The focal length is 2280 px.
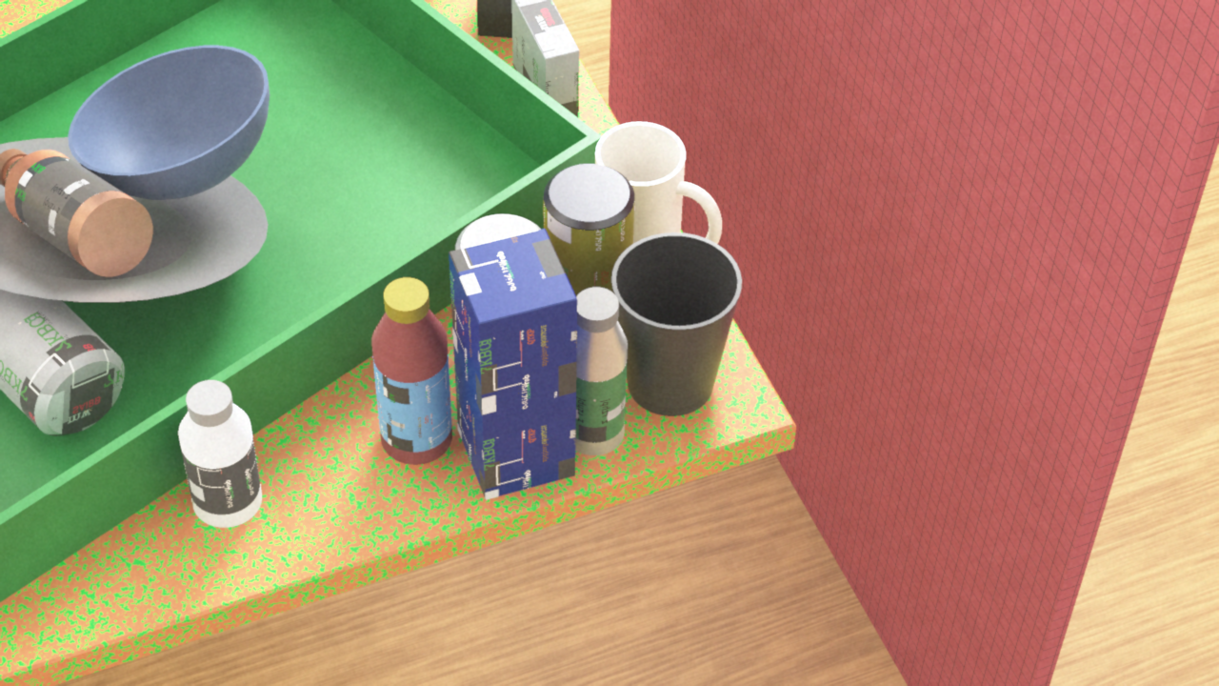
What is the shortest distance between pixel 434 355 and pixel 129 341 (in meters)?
0.28

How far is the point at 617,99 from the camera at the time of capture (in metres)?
2.82

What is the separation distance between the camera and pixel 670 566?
2.53 m

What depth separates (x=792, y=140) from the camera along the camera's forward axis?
2.30 meters

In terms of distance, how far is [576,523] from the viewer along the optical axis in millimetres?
2567

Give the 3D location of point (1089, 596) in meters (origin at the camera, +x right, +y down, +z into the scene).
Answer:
(0.531, 0.280, 2.516)

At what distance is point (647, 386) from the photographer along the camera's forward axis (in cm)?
164.0

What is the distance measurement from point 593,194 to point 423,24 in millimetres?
294

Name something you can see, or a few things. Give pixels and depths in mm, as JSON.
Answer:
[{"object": "box", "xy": [546, 51], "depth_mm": 1800}, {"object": "cup", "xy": [674, 297], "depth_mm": 1666}]

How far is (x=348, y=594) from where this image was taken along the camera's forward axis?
2500mm

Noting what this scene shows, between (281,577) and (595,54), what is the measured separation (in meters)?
1.62

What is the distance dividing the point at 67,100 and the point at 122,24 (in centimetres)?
7.9

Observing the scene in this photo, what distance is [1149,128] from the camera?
5.362ft

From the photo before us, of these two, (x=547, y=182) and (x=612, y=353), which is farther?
(x=547, y=182)

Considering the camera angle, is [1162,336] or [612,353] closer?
[612,353]

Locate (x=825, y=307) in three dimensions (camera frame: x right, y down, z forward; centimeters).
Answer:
(22.3, -3.7, 234.9)

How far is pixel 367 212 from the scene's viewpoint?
70.34 inches

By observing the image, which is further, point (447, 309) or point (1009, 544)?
point (1009, 544)
